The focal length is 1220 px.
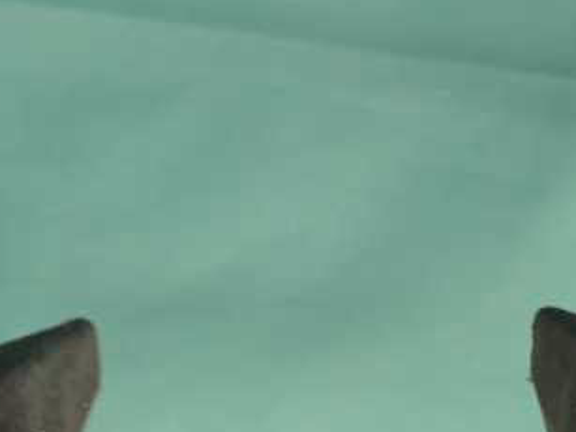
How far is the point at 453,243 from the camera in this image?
389 mm

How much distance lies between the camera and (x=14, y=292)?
404 millimetres

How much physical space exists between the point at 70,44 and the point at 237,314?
10.1 cm

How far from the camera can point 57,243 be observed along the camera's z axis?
39.7 centimetres

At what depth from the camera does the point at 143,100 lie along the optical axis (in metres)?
0.378

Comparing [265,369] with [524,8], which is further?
[265,369]

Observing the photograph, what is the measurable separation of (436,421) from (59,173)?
15.0 centimetres

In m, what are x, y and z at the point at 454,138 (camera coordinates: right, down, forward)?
(0.051, -0.024, 0.377)

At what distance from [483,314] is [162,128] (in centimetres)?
11.9

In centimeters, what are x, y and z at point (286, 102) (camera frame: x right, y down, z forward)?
(-0.1, -3.5, 37.6)

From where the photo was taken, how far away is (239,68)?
373mm

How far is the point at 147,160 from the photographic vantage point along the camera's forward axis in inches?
15.17

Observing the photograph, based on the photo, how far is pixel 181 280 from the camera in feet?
1.309

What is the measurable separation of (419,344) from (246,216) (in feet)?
0.235

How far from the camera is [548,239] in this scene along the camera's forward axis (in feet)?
1.268

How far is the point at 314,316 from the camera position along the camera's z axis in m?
0.401

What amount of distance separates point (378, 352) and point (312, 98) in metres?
0.089

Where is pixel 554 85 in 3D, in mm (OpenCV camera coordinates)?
(80, -39, 369)

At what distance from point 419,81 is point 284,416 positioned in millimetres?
124
